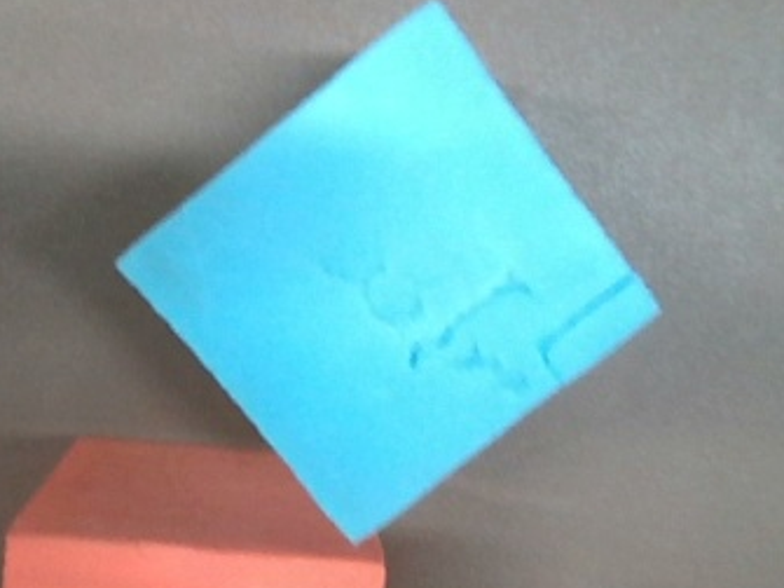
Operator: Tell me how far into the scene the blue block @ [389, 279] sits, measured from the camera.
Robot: 13.7 centimeters
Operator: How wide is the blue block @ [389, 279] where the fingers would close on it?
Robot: 5.9 centimeters
